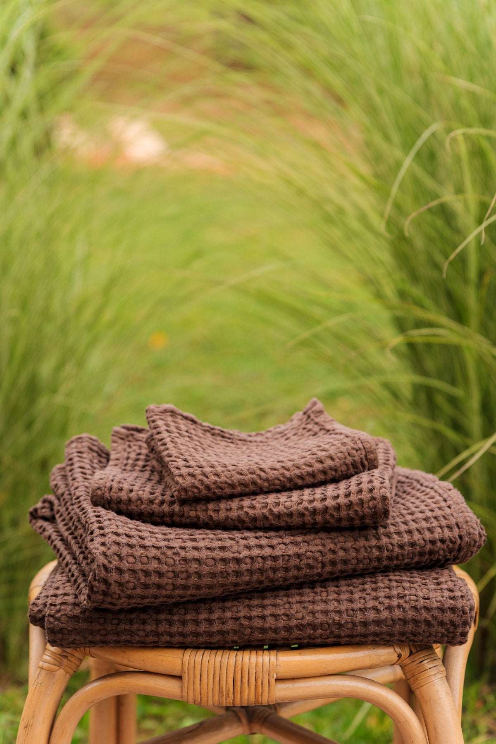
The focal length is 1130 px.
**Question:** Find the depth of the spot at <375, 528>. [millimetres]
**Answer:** It's roughly 941 mm from the lens.

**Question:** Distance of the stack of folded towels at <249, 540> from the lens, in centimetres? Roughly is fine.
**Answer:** 92 cm from the camera.

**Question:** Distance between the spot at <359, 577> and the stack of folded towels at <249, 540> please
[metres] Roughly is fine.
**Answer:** Approximately 0.10 m.

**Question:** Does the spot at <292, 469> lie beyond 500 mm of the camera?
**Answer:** yes

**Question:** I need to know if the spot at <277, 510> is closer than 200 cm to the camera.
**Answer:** yes

